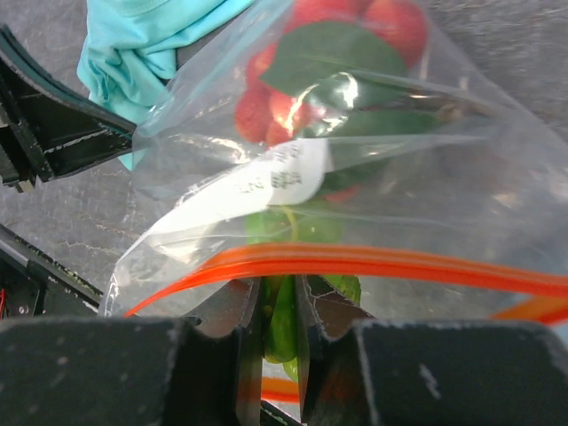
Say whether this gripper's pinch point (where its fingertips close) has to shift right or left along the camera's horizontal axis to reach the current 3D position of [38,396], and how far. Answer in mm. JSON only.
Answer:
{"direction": "left", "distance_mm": 19}

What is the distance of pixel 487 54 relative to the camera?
218 millimetres

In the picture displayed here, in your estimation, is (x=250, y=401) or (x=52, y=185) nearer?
(x=250, y=401)

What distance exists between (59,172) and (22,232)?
0.800ft

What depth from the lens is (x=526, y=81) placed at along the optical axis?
8.21 inches

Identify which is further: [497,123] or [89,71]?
[89,71]

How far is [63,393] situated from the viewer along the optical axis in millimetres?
30

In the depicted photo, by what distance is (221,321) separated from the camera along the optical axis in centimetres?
7.5

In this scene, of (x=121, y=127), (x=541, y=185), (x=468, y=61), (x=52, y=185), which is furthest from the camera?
(x=52, y=185)

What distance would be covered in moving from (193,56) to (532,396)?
35.3 cm

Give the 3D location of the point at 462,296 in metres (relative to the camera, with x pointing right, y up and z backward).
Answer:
(0.113, -0.052, -0.217)

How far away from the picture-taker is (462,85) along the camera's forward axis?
218 mm

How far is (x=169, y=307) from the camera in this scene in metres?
0.32

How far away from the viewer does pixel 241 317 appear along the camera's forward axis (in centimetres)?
7.9

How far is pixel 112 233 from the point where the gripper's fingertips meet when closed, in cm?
27.9

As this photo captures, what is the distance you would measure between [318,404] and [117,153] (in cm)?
27.7

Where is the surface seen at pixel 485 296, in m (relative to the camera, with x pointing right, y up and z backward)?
(0.124, -0.051, -0.211)

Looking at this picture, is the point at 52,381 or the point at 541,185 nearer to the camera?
the point at 52,381

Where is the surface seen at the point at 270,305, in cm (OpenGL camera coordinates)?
(-0.4, -2.9, -11.1)

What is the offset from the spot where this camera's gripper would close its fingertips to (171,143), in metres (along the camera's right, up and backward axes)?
(-0.083, 0.071, -0.113)

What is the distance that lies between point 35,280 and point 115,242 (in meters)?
0.14

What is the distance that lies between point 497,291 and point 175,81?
306mm

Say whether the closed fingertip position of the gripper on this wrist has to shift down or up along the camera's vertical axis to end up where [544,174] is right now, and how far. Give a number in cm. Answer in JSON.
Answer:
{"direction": "up", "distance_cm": 4.0}

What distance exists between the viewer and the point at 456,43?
226mm

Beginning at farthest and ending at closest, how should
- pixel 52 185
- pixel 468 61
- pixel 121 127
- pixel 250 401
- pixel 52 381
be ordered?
pixel 52 185 → pixel 121 127 → pixel 468 61 → pixel 250 401 → pixel 52 381

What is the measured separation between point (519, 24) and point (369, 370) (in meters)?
0.26

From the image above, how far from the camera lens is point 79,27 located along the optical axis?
0.41m
